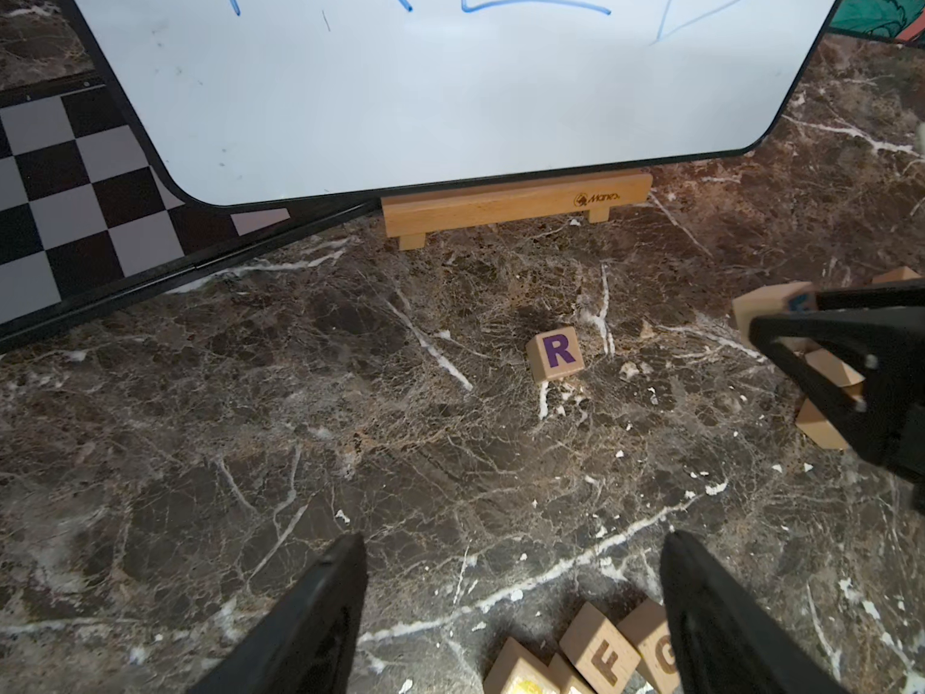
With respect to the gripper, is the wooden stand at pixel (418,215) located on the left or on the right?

Left

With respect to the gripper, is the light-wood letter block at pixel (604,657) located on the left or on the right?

Right

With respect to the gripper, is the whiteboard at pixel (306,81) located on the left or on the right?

Left

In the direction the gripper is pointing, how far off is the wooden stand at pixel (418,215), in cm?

Approx. 19.2 cm

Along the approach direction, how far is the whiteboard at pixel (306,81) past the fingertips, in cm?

Approx. 17.2 cm

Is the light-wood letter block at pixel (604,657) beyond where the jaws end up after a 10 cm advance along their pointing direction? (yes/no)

No

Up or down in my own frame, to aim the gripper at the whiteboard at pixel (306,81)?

Up

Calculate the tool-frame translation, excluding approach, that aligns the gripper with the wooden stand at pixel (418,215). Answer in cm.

Left 5.5 cm, then up 2.7 cm

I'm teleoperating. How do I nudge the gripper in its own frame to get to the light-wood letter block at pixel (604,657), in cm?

Right 5.5 cm, then down 17.8 cm, then forward 6.3 cm

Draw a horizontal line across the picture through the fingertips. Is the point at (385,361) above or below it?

Above

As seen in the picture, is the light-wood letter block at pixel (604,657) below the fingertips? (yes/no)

Yes

